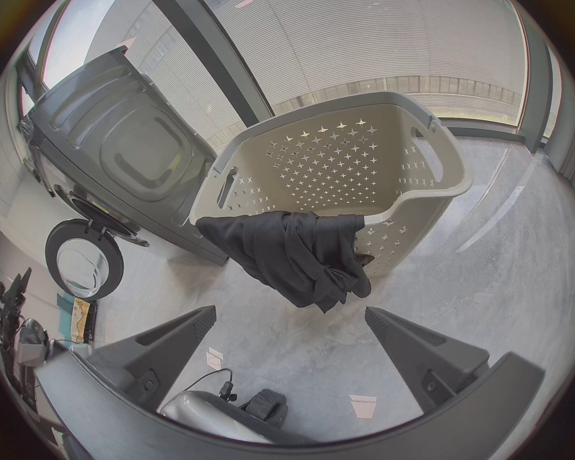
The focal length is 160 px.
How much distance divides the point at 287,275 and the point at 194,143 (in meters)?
0.576

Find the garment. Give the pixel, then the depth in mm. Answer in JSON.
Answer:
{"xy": [292, 256], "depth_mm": 193}

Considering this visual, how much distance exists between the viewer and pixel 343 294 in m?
0.276

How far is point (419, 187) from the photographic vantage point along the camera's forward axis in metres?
0.218

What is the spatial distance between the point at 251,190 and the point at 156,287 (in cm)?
96.2

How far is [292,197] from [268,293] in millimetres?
323

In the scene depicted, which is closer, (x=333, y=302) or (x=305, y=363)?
(x=333, y=302)

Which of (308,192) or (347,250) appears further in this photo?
(308,192)

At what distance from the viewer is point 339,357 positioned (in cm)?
33.4

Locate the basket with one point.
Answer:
[451, 176]

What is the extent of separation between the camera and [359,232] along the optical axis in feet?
0.559

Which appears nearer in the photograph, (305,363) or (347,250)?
(347,250)

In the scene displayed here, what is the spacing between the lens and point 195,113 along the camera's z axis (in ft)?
2.109

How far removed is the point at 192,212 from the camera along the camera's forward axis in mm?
240

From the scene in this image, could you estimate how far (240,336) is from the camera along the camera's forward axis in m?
0.465

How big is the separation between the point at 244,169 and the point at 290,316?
0.426 meters

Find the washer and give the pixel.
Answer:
(126, 147)

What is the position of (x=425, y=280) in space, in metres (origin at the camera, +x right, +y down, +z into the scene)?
(0.367, 0.134, 0.332)

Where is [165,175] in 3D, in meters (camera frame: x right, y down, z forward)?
(-0.370, -0.166, 0.397)

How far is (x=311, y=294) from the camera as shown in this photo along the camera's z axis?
298 millimetres
